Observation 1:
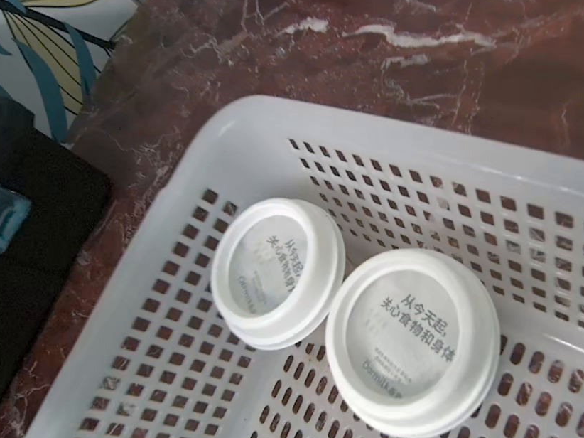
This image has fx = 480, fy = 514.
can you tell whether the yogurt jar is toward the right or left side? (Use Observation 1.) right
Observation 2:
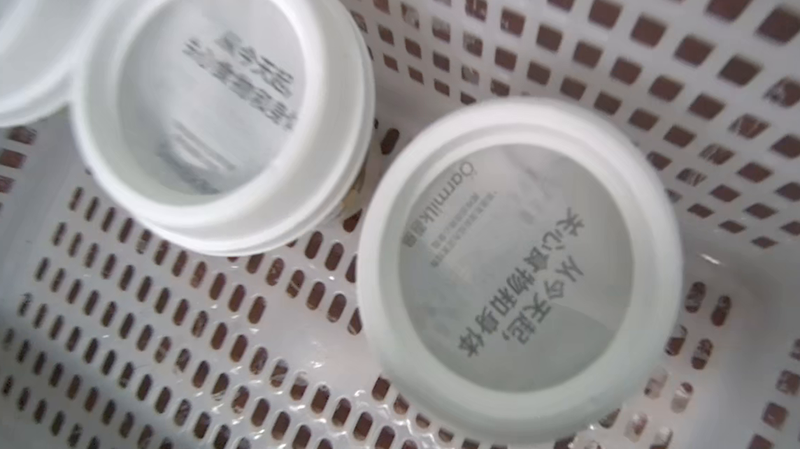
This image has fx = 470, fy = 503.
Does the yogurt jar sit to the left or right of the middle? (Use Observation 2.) right
